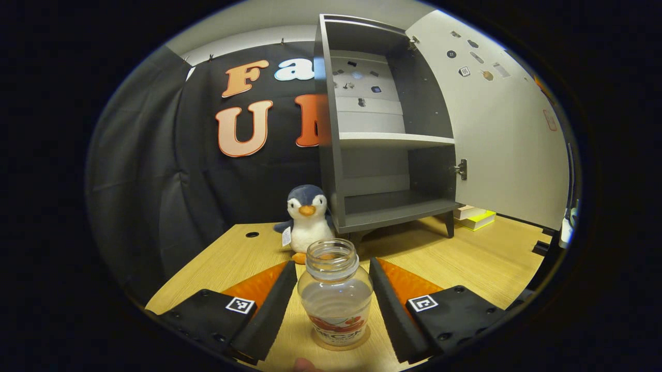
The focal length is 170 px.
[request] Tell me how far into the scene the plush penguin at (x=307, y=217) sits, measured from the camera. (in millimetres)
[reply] 389
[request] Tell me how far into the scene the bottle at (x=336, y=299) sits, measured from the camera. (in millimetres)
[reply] 99
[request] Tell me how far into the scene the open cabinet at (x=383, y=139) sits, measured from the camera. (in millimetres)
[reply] 321
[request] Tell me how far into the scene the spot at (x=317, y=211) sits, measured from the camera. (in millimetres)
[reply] 390
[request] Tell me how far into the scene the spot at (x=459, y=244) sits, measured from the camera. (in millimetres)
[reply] 357
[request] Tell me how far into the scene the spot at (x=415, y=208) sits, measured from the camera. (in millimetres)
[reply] 384
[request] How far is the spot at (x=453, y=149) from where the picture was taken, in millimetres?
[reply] 363
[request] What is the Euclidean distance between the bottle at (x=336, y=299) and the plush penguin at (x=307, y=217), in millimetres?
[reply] 297
